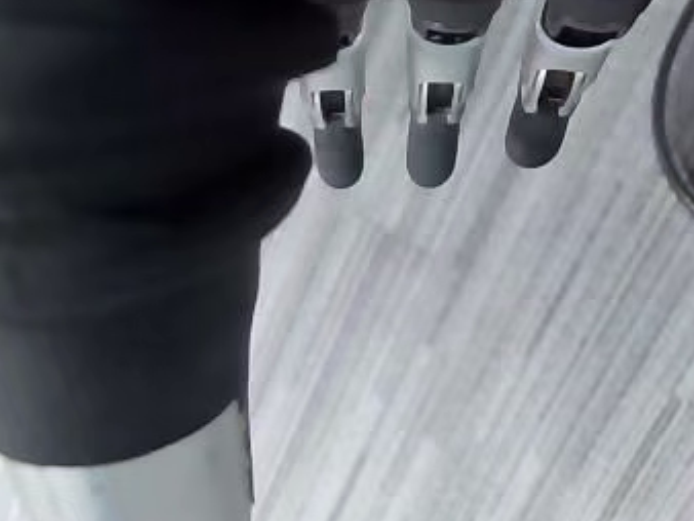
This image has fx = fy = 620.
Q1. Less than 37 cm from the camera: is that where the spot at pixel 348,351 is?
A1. no

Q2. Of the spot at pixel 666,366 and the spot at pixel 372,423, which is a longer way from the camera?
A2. spot at pixel 372,423

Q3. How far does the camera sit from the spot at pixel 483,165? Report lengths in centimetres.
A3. 76.7

